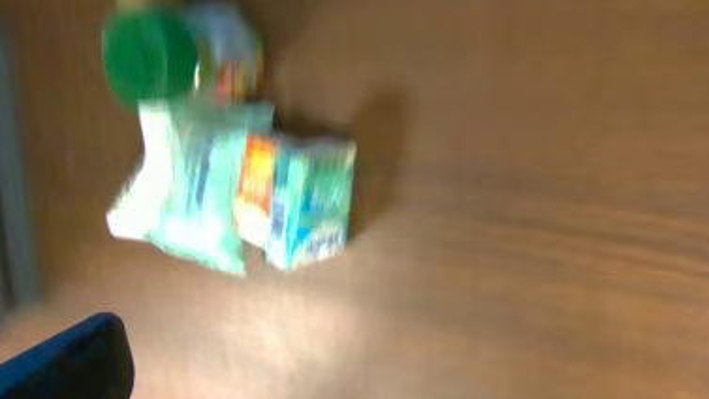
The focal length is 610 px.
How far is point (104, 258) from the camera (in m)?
0.58
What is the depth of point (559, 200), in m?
0.34
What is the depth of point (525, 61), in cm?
33.9
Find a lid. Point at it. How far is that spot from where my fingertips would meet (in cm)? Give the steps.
Where the fingertips would meet: at (429, 350), depth ≈ 9.5 cm
Lid: at (149, 49), depth ≈ 37.1 cm
Forward = object depth − fingertip depth = 37.1 − 9.5 = 27.6 cm
Right of the fingertips ≈ -17.2 cm
Down from the fingertips ≈ -8.2 cm
Total distance = √(forward² + right² + down²) = √(27.6² + (-17.2)² + (-8.2)²) = 33.5 cm
